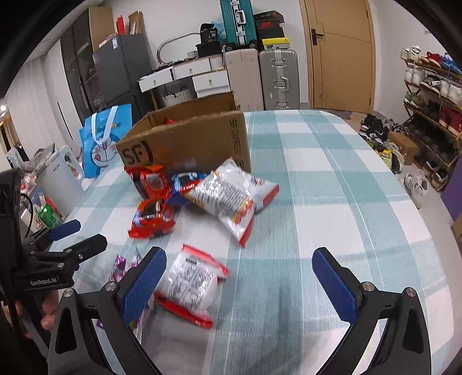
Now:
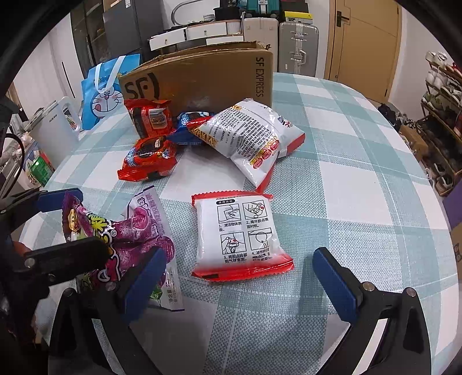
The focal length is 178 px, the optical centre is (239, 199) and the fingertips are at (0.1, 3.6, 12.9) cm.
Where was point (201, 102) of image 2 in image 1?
[189, 164]
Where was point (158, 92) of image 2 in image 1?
[151, 157]
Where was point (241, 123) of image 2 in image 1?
[221, 189]
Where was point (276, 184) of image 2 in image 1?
[256, 234]
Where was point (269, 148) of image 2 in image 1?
[245, 209]
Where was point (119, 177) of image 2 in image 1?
[129, 235]
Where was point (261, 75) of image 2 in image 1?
[236, 135]
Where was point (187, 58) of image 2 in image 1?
[171, 128]
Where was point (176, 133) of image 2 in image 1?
[172, 198]
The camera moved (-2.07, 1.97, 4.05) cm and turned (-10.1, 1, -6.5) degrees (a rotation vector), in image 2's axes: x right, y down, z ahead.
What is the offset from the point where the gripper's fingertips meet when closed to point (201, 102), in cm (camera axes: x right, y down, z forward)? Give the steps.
Match in image 1: (189, 164)
Lens distortion: too large to triangulate
Estimated depth ≈ 20.2 cm
Right of the camera ≈ -5.0 cm
Down from the camera ≈ -12.7 cm
Offset = (right, down, depth) − fingertips = (-5.0, -12.7, 20.2) − (0.1, 3.6, 12.9) = (-5.1, -16.3, 7.3) cm
Would closing now pinch that exact spot? no
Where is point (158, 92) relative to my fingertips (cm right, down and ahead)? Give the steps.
Match in image 1: (151, 157)
Lens distortion: too large to triangulate
Estimated depth ≈ 18.4 cm
Right of the camera ≈ -10.7 cm
Down from the camera ≈ -14.2 cm
Offset = (right, down, depth) − fingertips = (-10.7, -14.2, 18.4) − (0.1, 3.6, 12.9) = (-10.8, -17.8, 5.5) cm
Would closing now pinch that exact spot? no
